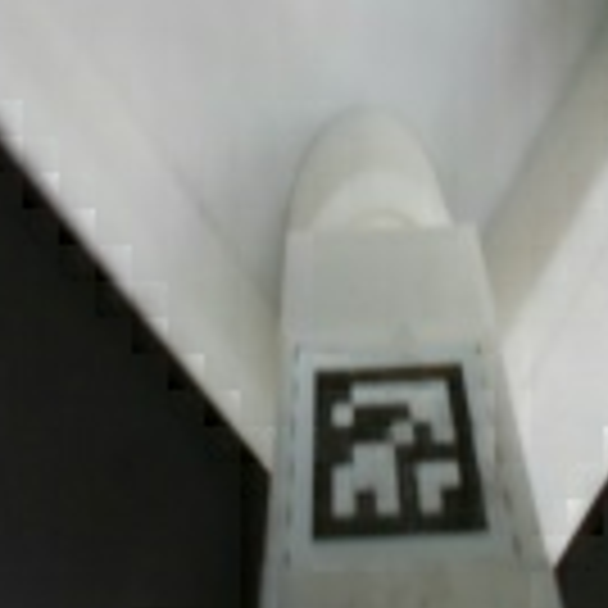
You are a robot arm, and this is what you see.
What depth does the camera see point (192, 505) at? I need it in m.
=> Maybe 0.16 metres.
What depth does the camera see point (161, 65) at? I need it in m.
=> Maybe 0.14 metres.
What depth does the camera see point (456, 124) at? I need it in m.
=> Maybe 0.14 metres.
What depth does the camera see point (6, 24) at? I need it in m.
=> Maybe 0.13 metres.
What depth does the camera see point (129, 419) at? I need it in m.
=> Maybe 0.16 metres.
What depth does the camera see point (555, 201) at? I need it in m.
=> Maybe 0.13 metres.
